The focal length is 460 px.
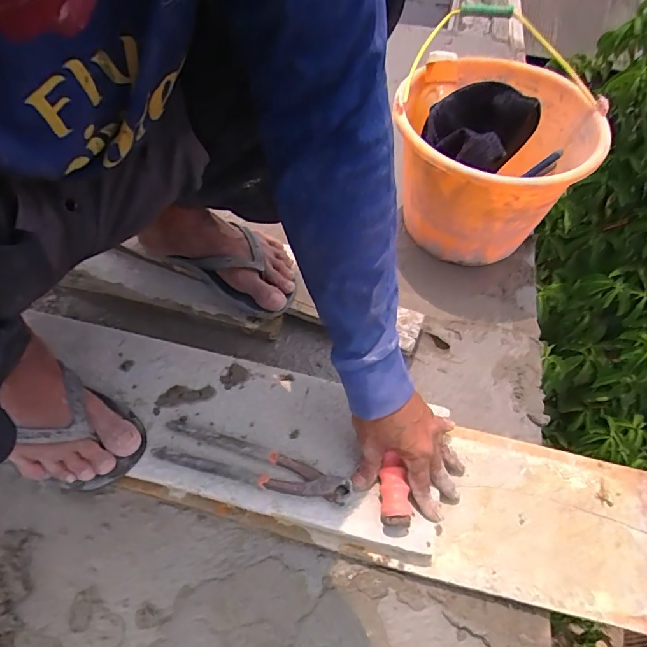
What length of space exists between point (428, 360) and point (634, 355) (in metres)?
1.996

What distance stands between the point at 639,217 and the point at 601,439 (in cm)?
117.4

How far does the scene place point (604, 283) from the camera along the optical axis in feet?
6.676

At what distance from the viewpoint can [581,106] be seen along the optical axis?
63.4cm

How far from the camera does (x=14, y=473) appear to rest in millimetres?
531

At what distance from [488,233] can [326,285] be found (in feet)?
1.171

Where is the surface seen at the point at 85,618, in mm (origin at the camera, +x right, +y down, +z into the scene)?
(-238, 294, 459)

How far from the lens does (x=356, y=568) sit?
0.500 metres

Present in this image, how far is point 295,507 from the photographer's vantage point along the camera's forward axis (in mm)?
491

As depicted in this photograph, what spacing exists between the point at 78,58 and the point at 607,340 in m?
2.415

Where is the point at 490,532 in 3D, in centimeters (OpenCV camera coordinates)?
(18.7, 23.5, 51.7)

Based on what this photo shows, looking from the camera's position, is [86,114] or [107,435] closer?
[86,114]

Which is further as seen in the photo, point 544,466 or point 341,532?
point 544,466

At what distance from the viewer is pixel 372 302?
406 mm

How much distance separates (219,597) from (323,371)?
11.17 inches

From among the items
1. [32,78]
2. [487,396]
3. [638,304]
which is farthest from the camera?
[638,304]

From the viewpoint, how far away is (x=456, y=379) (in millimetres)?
612

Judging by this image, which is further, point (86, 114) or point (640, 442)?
point (640, 442)

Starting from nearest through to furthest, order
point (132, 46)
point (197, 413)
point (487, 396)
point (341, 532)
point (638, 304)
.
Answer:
point (132, 46) < point (341, 532) < point (197, 413) < point (487, 396) < point (638, 304)

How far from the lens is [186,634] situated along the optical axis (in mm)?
463

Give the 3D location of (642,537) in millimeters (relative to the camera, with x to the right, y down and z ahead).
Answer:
(353, 236, 509)

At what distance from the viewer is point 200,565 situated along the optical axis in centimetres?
49.6

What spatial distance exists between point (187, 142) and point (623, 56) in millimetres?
2070
